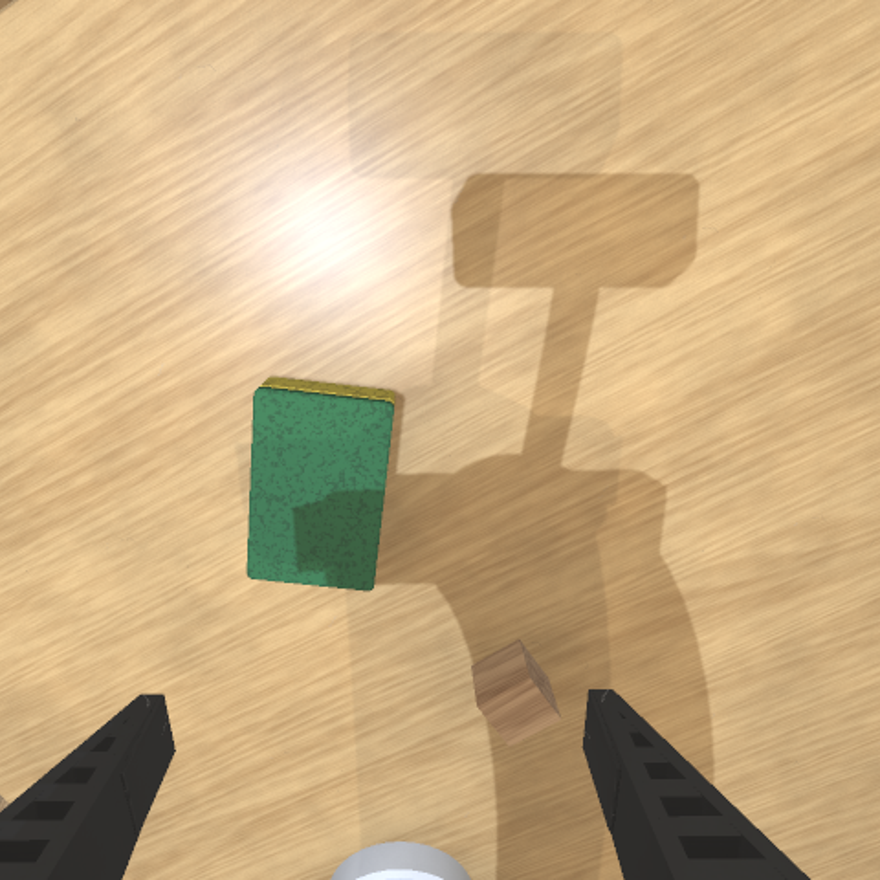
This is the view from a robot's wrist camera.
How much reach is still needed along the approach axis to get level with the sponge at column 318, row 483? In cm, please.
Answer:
approx. 13.9 centimetres
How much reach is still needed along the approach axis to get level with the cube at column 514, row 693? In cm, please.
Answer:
approx. 13.2 centimetres
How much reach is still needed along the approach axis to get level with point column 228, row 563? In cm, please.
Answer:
approx. 16.3 centimetres
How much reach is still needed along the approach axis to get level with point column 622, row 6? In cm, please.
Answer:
approx. 17.4 centimetres
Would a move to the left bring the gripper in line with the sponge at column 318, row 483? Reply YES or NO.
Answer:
YES
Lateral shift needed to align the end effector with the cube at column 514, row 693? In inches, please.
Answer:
right: 2.2 inches
